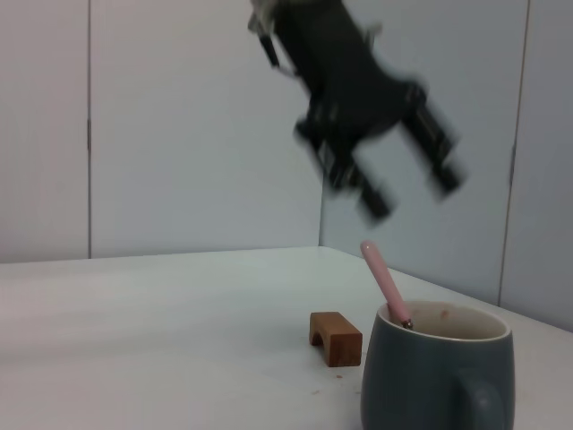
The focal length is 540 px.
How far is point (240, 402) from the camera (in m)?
0.394
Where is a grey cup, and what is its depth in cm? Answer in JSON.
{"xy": [438, 374], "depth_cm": 29.0}
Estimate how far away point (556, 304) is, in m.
0.623
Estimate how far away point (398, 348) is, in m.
0.304
